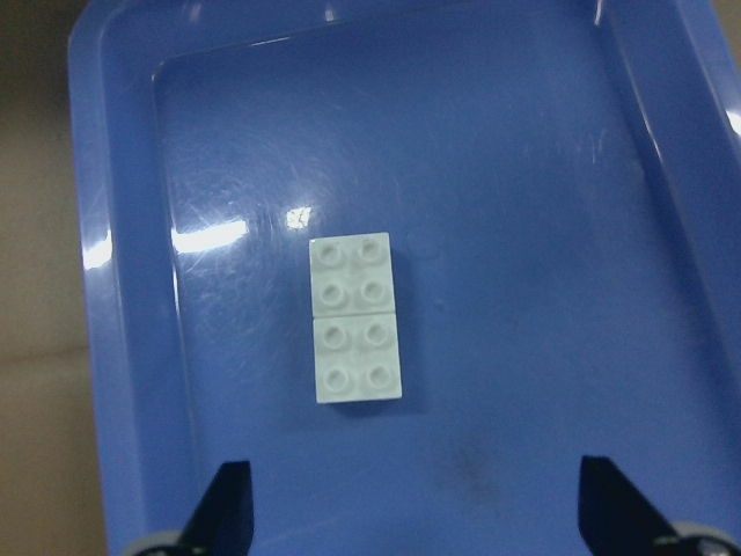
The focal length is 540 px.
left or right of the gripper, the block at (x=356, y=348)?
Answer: left
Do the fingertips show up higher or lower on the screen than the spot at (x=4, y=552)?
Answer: higher
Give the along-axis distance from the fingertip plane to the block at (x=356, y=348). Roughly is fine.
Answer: 5 centimetres
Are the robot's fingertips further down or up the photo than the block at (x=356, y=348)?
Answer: down
